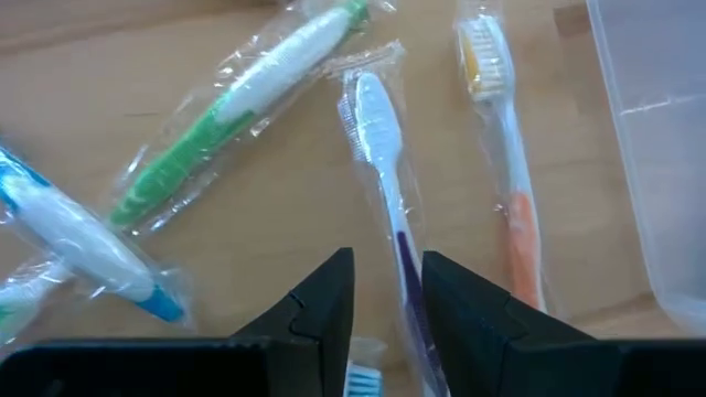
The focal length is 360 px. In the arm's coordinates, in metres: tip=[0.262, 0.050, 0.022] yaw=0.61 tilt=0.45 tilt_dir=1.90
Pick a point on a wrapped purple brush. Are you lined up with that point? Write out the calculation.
Wrapped purple brush: at (385, 189)
Where the gripper would land: (371, 255)
Gap right in the image ≈ 0.005 m
Gap up in the image ≈ 0.026 m
Image right, in the arm's axes = (cos(yaw), sin(yaw)) = (cos(0.61), sin(0.61)) = (0.820, 0.573)
Image up, in the arm's axes = (-sin(yaw), cos(yaw)) = (-0.573, 0.820)
Move = gap right × image right + gap up × image up = 0.005 × (0.820, 0.573) + 0.026 × (-0.573, 0.820) = (-0.011, 0.024) m
New position = tip + move = (0.262, 0.050) + (-0.011, 0.024) = (0.251, 0.074) m
Distance to move = √((-0.011)² + 0.024²) = 0.026 m
Lined up (within 0.02 m)? 0.026 ≥ 0.02, so no
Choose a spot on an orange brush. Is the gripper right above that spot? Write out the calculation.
Orange brush: at (507, 154)
Where the gripper would land: (371, 255)
Gap right in the image ≈ 0.056 m
Gap up in the image ≈ 0.040 m
Image right, in the arm's axes = (cos(yaw), sin(yaw)) = (cos(0.61), sin(0.61)) = (0.820, 0.573)
Image up, in the arm's axes = (-sin(yaw), cos(yaw)) = (-0.573, 0.820)
Move = gap right × image right + gap up × image up = 0.056 × (0.820, 0.573) + 0.040 × (-0.573, 0.820) = (0.023, 0.065) m
New position = tip + move = (0.262, 0.050) + (0.023, 0.065) = (0.285, 0.115) m
Distance to move = √(0.023² + 0.065²) = 0.069 m
Lined up (within 0.02 m)? 0.069 ≥ 0.02, so no
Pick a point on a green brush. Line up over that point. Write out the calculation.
Green brush: at (238, 105)
Where the gripper would land: (371, 255)
Gap right in the image ≈ -0.050 m
Gap up in the image ≈ 0.056 m
Image right, in the arm's axes = (cos(yaw), sin(yaw)) = (cos(0.61), sin(0.61)) = (0.820, 0.573)
Image up, in the arm's axes = (-sin(yaw), cos(yaw)) = (-0.573, 0.820)
Move = gap right × image right + gap up × image up = -0.050 × (0.820, 0.573) + 0.056 × (-0.573, 0.820) = (-0.073, 0.017) m
New position = tip + move = (0.262, 0.050) + (-0.073, 0.017) = (0.189, 0.067) m
Distance to move = √((-0.073)² + 0.017²) = 0.075 m
Lined up already (within 0.02 m)? 0.075 ≥ 0.02, so no
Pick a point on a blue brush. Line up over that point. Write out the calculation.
Blue brush: at (76, 238)
Where the gripper would land: (371, 255)
Gap right in the image ≈ -0.108 m
Gap up in the image ≈ 0.007 m
Image right, in the arm's axes = (cos(yaw), sin(yaw)) = (cos(0.61), sin(0.61)) = (0.820, 0.573)
Image up, in the arm's axes = (-sin(yaw), cos(yaw)) = (-0.573, 0.820)
Move = gap right × image right + gap up × image up = -0.108 × (0.820, 0.573) + 0.007 × (-0.573, 0.820) = (-0.093, -0.056) m
New position = tip + move = (0.262, 0.050) + (-0.093, -0.056) = (0.169, -0.006) m
Distance to move = √((-0.093)² + (-0.056)²) = 0.109 m
Lined up already (within 0.02 m)? 0.109 ≥ 0.02, so no
